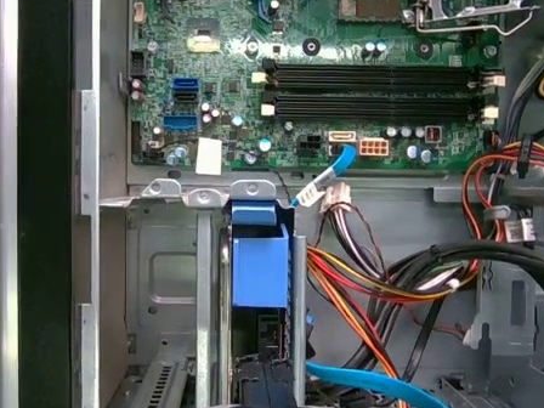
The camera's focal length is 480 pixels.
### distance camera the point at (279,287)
~0.186 meters

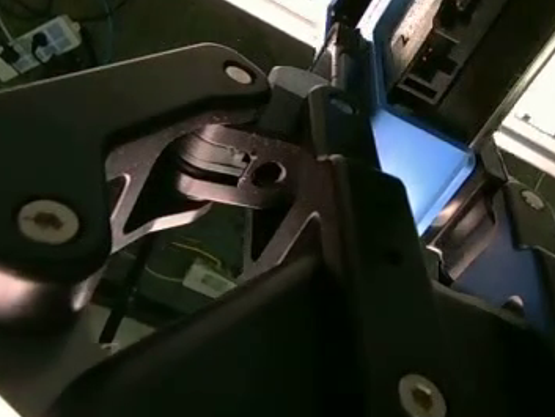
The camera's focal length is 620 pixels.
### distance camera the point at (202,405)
~0.065 meters

